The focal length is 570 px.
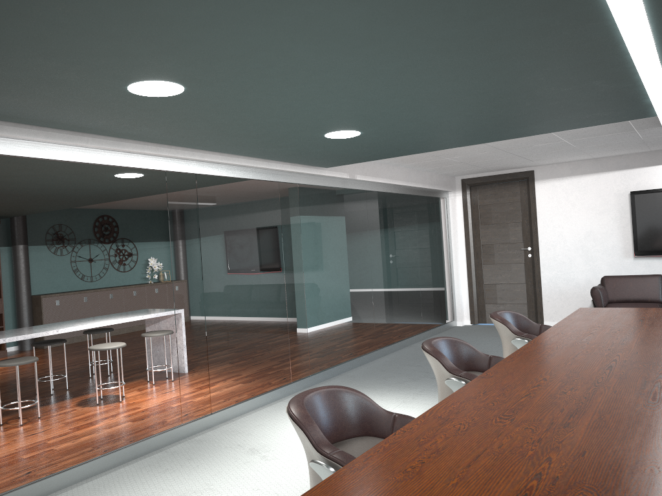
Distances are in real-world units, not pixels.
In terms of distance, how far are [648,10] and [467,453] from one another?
167 centimetres

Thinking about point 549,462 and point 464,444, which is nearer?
point 549,462

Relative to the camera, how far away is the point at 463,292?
8.45 meters

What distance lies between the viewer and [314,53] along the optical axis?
225 cm

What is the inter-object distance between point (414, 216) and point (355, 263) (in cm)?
165

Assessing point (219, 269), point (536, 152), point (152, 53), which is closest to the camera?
point (152, 53)

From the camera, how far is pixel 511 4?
6.23 ft

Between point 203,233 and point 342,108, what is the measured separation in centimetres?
164

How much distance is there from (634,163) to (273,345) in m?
5.21

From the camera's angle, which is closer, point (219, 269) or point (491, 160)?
point (219, 269)

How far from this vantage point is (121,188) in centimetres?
602

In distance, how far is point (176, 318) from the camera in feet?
13.2

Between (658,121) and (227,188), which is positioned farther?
(658,121)

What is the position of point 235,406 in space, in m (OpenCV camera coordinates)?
(-0.74, 1.23, 4.44)

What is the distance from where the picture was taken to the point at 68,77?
2354 mm

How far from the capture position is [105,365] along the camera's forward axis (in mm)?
7062

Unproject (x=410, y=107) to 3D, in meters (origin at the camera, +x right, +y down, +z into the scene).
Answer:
(0.45, -0.80, 3.26)

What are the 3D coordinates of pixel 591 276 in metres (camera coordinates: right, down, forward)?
(3.41, 0.38, 7.49)

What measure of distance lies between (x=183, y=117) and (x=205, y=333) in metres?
1.75

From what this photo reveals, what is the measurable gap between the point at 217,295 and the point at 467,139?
2270 millimetres

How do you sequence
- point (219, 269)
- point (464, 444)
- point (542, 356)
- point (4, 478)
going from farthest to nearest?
point (219, 269) → point (4, 478) → point (542, 356) → point (464, 444)

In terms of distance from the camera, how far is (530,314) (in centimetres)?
797

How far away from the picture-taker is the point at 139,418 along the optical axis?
4.60m
